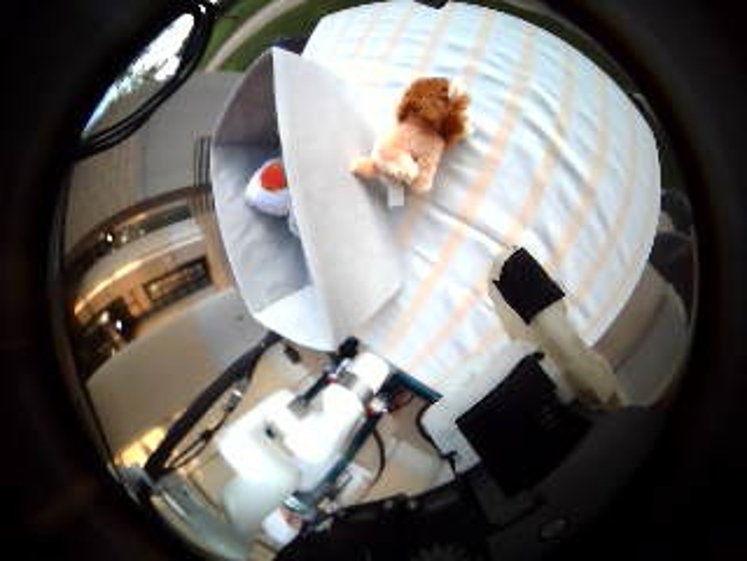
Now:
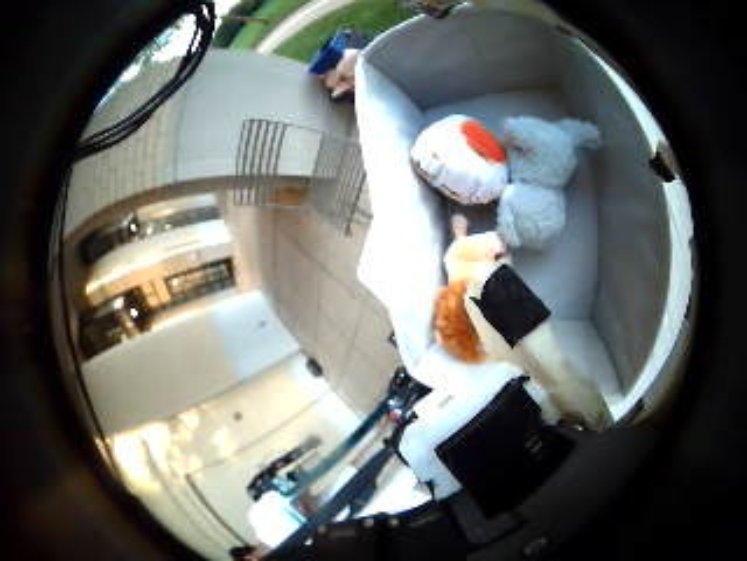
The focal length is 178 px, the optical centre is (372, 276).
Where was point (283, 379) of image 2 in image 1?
[264, 369]
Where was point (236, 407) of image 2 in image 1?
[226, 401]
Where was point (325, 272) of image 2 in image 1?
hidden
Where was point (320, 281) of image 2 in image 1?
hidden
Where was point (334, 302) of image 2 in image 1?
hidden
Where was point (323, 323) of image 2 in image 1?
hidden
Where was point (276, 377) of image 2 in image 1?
[258, 367]
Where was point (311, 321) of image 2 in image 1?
hidden
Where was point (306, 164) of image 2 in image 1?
hidden
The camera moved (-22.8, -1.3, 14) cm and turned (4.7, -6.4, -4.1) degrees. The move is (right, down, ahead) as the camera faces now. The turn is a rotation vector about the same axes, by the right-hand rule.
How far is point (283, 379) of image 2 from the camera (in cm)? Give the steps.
Same point in image 1: (264, 369)
Lens distortion: too large to triangulate
Depth: about 261.1 cm
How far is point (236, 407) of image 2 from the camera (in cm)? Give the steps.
Same point in image 1: (226, 401)
Lens distortion: too large to triangulate
Depth: about 190.6 cm
